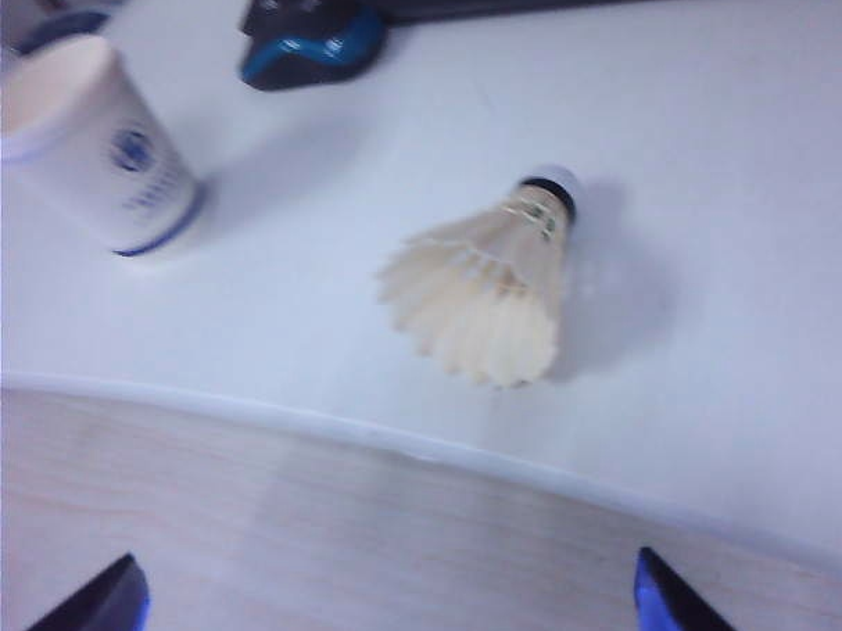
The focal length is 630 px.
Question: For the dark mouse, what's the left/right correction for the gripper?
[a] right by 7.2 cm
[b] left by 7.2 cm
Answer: [b] left by 7.2 cm

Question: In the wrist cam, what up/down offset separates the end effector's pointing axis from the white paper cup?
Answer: Up by 0.5 cm.

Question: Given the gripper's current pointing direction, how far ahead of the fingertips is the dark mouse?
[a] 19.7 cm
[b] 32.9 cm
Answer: [b] 32.9 cm

